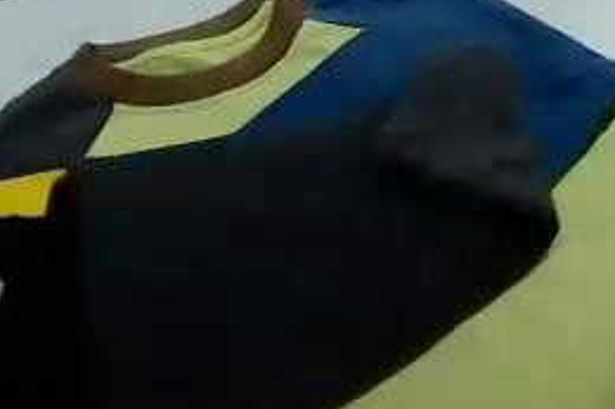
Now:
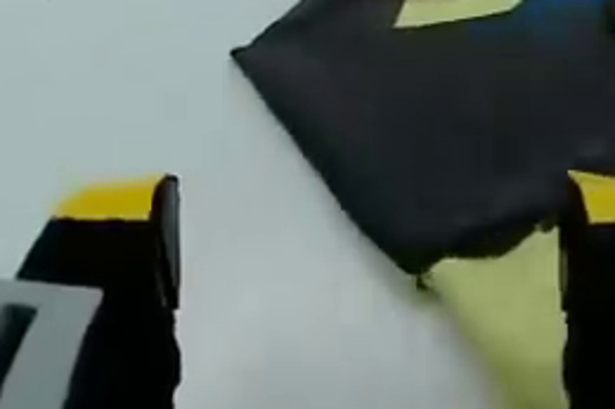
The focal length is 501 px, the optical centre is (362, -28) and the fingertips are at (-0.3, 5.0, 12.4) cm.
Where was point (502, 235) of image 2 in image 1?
out of view
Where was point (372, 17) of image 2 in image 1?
[68, 140]
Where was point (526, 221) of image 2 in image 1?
out of view
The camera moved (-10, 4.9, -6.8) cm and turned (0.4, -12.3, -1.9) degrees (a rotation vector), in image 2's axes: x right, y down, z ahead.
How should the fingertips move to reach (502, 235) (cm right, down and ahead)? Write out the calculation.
Match in image 1: out of view, so can't triangulate
Depth ≈ 15.7 cm
Right of the camera ≈ 5.0 cm
Down from the camera ≈ 9.5 cm
From the fingertips = (right, down, depth) - fingertips = (5.0, 9.5, 15.7) - (-0.3, 5.0, 12.4) = (5.3, 4.5, 3.3) cm
Between the fingers? no
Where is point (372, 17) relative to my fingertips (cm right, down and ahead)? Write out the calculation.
Match in image 1: (68, 140)
Lens distortion: too large to triangulate
Depth ≈ 28.4 cm
Right of the camera = (x - centre x) × depth / focal length = (372 - 362) × 28.4 / 501 = 0.6 cm
Down from the camera = (y - centre y) × depth / focal length = (17 - (-28)) × 28.4 / 501 = 2.6 cm
From the fingertips = (right, down, depth) - fingertips = (0.6, 2.6, 28.4) - (-0.3, 5.0, 12.4) = (0.9, -2.4, 16.0) cm
Between the fingers? no
